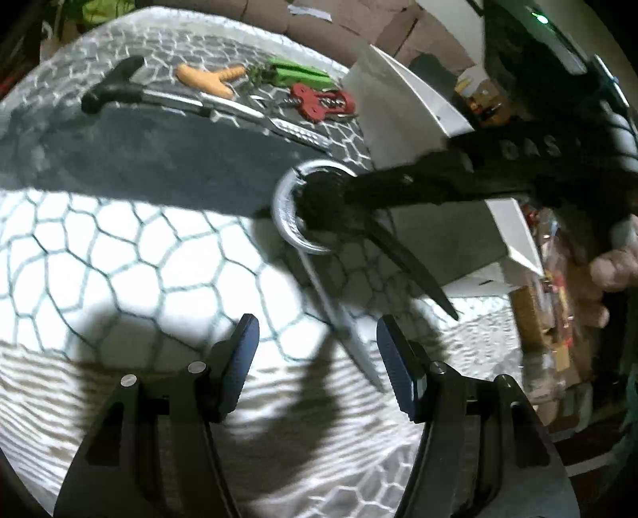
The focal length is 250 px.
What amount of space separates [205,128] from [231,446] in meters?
0.220

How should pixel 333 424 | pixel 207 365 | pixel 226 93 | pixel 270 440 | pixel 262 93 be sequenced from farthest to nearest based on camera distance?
pixel 262 93
pixel 226 93
pixel 333 424
pixel 270 440
pixel 207 365

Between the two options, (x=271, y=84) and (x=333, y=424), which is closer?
(x=333, y=424)

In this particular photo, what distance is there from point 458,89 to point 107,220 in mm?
2309

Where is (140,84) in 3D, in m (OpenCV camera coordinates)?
(-0.152, -0.148, 0.129)

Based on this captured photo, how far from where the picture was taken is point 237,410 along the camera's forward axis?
105 millimetres

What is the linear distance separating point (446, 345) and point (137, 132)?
0.340 metres

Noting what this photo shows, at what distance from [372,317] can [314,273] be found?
2.29 inches

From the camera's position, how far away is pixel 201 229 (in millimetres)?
135

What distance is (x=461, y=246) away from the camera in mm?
177

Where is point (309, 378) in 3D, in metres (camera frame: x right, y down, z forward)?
(-0.005, 0.073, 0.135)

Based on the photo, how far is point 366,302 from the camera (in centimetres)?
18.4

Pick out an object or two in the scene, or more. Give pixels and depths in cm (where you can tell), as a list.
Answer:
- metal strainer (285, 211)
- patterned tabletop (120, 247): 10.2 cm
- red corkscrew (319, 102): 26.2 cm
- orange T-handle (213, 78): 17.5 cm

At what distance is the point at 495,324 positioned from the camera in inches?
12.89

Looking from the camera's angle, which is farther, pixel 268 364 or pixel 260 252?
pixel 260 252

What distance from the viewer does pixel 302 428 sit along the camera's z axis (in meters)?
0.118

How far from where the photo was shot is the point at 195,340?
0.360 ft

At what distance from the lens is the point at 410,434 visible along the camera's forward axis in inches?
6.04
